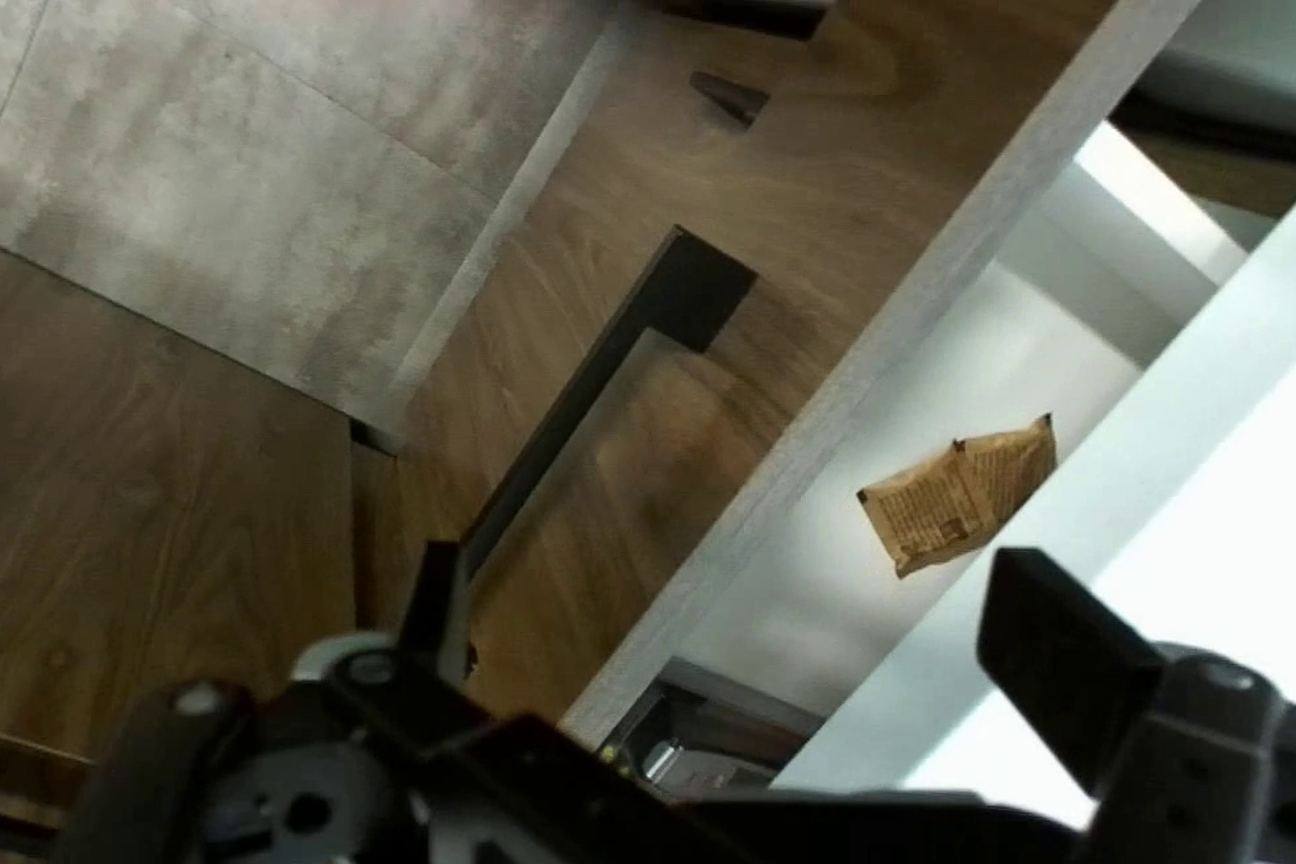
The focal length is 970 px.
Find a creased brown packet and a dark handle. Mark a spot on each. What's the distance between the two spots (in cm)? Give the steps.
Creased brown packet: pixel (960, 497), depth ≈ 43.0 cm
Dark handle: pixel (601, 369), depth ≈ 34.3 cm
Gap across the image ≈ 17.2 cm
Depth gap = 43.0 − 34.3 = 8.7 cm
Total distance = √(gap across the image² + depth gap²) = √(17.2² + 8.7²) = 19.3 cm
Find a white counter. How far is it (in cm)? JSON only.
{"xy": [1270, 528], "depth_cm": 26.8}
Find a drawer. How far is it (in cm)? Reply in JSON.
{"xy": [856, 381], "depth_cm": 27.9}
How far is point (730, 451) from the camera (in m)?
0.303
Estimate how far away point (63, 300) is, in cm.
88.1
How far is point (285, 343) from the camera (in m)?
1.082
